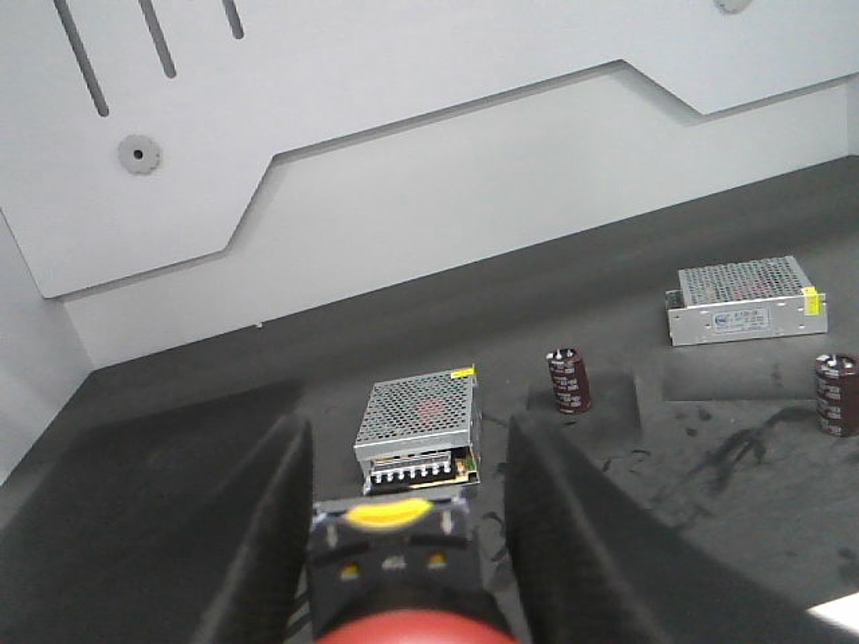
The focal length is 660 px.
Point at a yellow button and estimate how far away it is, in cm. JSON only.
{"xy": [368, 515], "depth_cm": 10.9}
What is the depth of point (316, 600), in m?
0.103
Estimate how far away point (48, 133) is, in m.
0.866
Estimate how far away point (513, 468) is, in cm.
11.3
